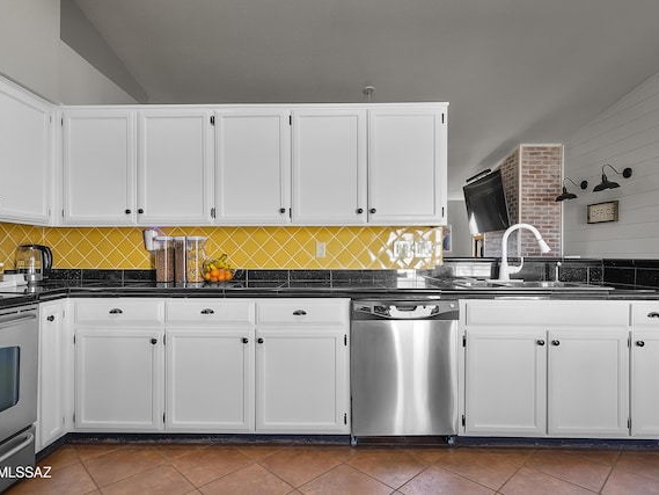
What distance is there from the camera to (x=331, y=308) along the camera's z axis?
2.19 meters

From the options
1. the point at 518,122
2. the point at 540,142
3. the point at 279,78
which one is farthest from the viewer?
the point at 540,142

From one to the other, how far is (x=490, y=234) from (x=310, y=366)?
539 cm

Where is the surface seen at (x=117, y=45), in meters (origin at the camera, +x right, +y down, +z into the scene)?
(-1.71, -1.63, 3.02)

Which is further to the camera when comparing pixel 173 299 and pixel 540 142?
pixel 540 142

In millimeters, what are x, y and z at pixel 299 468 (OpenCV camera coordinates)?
(-161, 1166, 1997)

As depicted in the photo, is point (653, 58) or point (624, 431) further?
point (653, 58)

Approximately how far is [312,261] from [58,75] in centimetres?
214

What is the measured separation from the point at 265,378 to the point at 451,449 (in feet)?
3.78

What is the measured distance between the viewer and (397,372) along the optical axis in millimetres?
2162

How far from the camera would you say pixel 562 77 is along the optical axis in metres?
3.69

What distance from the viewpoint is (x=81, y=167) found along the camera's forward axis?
2.54 meters

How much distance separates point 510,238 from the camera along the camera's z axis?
5.80 meters

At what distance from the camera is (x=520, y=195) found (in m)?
5.58

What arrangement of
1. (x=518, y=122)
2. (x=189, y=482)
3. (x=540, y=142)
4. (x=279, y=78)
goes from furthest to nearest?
(x=540, y=142), (x=518, y=122), (x=279, y=78), (x=189, y=482)

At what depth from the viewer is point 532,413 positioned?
2188 mm

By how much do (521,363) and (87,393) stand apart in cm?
252

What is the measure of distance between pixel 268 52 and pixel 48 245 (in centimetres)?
227

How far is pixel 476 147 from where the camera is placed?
552 cm

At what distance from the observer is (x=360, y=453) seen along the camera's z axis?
7.06 ft

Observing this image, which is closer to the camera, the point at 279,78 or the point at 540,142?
the point at 279,78

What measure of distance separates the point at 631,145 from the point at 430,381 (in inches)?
151

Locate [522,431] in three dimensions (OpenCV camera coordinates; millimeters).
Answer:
(1100, 1049, 2189)
